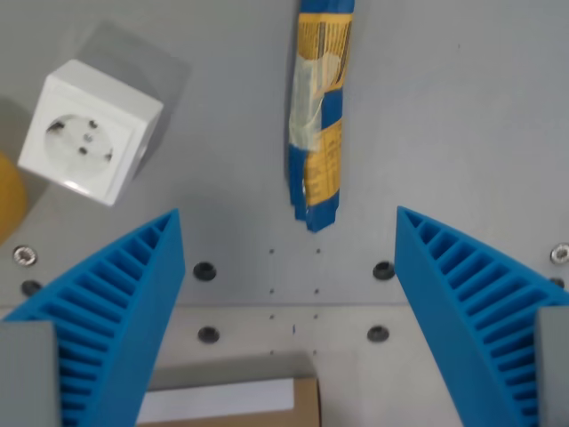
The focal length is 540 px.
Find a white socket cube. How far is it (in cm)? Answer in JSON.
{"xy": [89, 129], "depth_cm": 33.5}
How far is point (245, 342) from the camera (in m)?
0.452
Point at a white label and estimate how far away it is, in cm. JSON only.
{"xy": [231, 400], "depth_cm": 44.5}
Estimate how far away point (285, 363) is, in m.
0.462
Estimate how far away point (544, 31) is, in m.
0.345
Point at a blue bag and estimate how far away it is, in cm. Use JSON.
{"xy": [317, 116], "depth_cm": 33.4}
